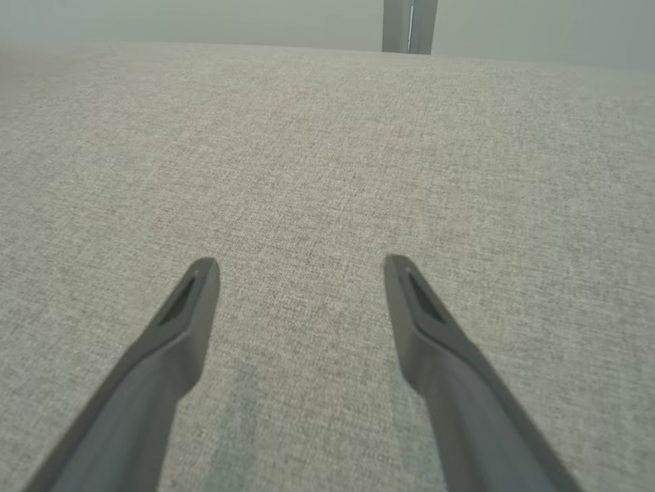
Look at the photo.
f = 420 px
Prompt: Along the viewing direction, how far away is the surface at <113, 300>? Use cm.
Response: 15 centimetres

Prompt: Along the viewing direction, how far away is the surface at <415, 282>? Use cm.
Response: 10 centimetres

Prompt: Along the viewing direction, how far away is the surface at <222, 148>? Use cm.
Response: 22 centimetres

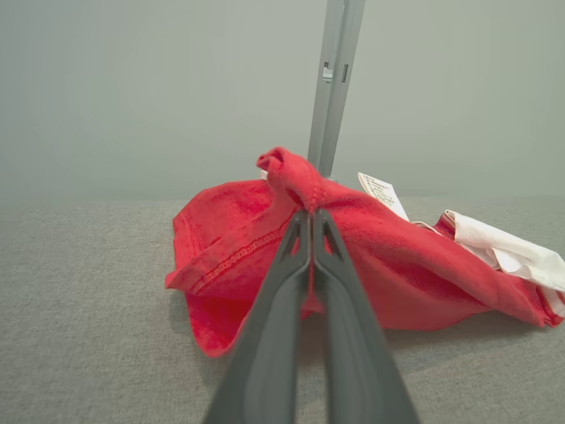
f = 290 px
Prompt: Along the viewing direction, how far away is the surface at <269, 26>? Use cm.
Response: 50 centimetres

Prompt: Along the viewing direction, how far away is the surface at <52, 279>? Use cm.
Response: 23 centimetres

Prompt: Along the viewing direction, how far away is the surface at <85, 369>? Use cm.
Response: 18 centimetres

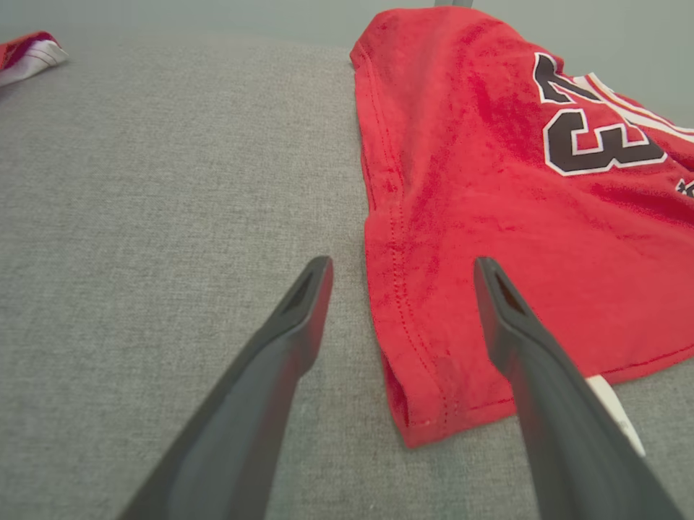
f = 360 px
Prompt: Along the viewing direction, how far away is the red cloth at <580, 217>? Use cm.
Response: 19 centimetres

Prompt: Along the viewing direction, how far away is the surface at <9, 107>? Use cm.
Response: 23 centimetres

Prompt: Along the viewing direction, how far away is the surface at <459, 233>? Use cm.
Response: 18 centimetres

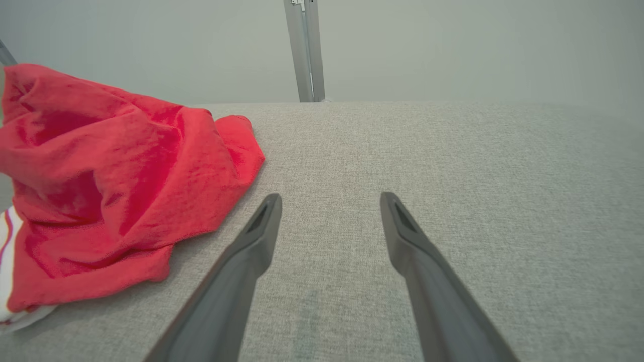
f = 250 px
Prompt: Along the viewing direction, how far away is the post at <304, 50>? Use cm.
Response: 61 centimetres

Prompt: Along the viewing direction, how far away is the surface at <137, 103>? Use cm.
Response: 22 centimetres

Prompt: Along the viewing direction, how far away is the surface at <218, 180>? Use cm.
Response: 19 centimetres

